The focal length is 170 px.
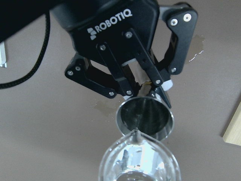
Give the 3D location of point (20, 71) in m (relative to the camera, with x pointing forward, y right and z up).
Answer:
(0.448, -0.260, 0.047)

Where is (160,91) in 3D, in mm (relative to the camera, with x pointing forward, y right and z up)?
(180, 41, -1)

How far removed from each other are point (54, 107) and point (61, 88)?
2.49 inches

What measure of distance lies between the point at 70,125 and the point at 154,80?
1.243 feet

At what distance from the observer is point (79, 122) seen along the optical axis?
0.482 meters

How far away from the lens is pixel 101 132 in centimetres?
48.4

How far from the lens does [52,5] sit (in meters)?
0.101

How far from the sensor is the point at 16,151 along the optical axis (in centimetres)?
57.0

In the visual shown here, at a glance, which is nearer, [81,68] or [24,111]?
[81,68]

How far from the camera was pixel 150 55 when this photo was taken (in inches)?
6.20

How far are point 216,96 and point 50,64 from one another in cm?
39.6

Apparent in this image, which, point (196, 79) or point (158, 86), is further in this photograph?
point (196, 79)

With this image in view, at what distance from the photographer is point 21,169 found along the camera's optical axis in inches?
23.76

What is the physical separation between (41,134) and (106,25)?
47.9 centimetres

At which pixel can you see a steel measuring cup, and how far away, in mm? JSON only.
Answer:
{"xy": [144, 119], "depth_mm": 179}

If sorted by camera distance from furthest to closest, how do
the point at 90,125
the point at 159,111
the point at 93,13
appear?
the point at 90,125
the point at 159,111
the point at 93,13

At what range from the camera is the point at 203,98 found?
39.8 cm

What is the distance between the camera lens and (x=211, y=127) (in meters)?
0.424
